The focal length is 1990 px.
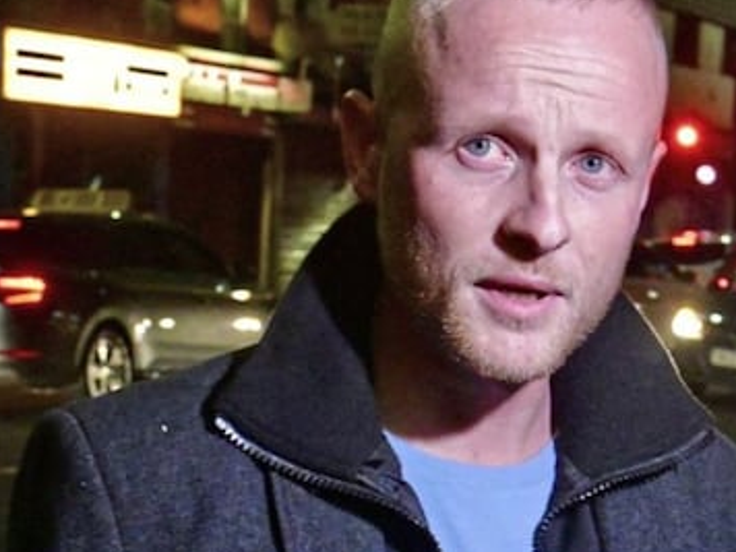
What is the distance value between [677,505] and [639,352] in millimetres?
206

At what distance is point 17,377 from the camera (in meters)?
15.7

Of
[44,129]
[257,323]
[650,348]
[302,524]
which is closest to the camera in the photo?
[302,524]

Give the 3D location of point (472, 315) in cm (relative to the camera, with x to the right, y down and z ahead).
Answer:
(11, 4, 212)

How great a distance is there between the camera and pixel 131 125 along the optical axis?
1159 inches

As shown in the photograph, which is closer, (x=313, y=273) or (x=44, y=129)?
(x=313, y=273)

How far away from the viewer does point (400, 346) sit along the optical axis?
2244 mm

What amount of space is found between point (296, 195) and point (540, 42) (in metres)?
31.2

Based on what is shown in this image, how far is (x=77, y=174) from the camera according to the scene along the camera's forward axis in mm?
28727

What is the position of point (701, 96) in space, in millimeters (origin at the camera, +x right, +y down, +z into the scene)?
(7797, -4211, 46355)

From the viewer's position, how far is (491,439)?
88.1 inches

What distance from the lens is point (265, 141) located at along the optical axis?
32.3 m

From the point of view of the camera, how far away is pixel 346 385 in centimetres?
216

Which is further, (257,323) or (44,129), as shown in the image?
(44,129)

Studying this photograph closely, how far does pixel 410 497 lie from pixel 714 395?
1817 cm

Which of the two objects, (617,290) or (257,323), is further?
(257,323)

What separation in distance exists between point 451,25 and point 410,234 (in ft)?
0.75

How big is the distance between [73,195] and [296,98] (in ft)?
38.6

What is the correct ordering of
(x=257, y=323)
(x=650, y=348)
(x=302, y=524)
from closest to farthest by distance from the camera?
1. (x=302, y=524)
2. (x=650, y=348)
3. (x=257, y=323)

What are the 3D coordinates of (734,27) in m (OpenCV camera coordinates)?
(9.22, -6.25, 49.86)

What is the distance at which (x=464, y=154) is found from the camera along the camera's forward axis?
2.12m

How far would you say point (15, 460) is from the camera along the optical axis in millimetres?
13309

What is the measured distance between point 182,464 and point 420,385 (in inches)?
12.8
